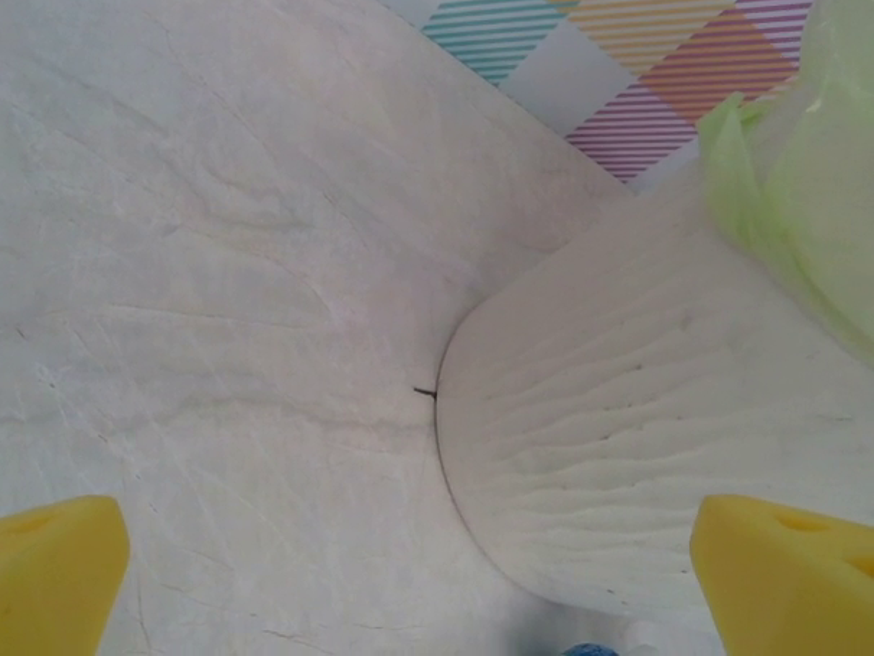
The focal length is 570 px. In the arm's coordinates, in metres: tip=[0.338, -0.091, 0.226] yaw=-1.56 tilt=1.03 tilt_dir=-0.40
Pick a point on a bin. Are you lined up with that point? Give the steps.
Bin: at (643, 440)
Going straight down, the gripper lands at: (151, 564)
Offset right in the picture ≈ 0.144 m
Offset up in the picture ≈ 0.041 m
Picture right, in the arm's axes = (cos(yaw), sin(yaw)) = (cos(-1.56), sin(-1.56)) = (0.011, -1.000)
Picture up, in the arm's axes = (-sin(yaw), cos(yaw)) = (1.000, 0.011)
Move = offset right × picture right + offset up × picture up = 0.144 × (0.011, -1.000) + 0.041 × (1.000, 0.011) = (0.043, -0.144) m
Goal = tip + move = (0.338, -0.091) + (0.043, -0.144) = (0.381, -0.235) m
Length of the move = √(0.043² + (-0.144)²) = 0.150 m
Lined up (within 0.02 m)? 0.150 ≥ 0.02, so no
